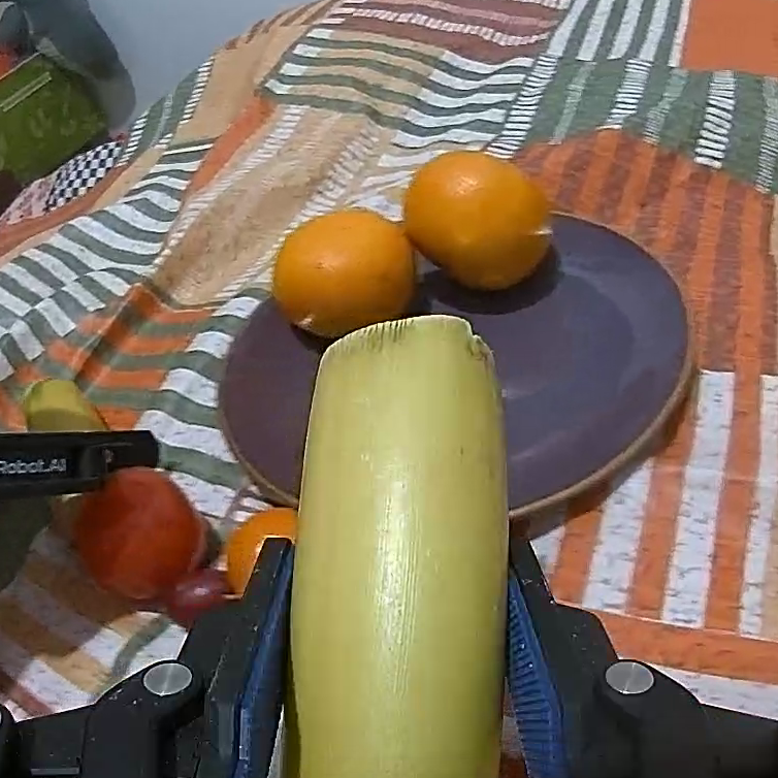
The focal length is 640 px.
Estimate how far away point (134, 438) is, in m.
0.234
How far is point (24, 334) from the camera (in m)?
0.329
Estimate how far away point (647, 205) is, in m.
0.327
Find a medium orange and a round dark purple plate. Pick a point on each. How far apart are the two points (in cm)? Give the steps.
Medium orange: at (474, 216), depth: about 25.0 cm
Round dark purple plate: at (589, 342), depth: about 24.4 cm
Offset across the image: about 6.8 cm
Depth offset = 25.0 - 24.4 = 0.6 cm
Straight-line distance = sqrt(offset across the image^2 + depth offset^2) = sqrt(6.8^2 + 0.6^2) = 6.8 cm
